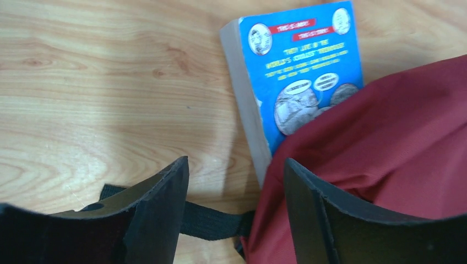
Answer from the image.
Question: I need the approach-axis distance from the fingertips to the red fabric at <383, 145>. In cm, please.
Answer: About 1.7 cm

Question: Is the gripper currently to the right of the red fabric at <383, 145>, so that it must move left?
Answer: No

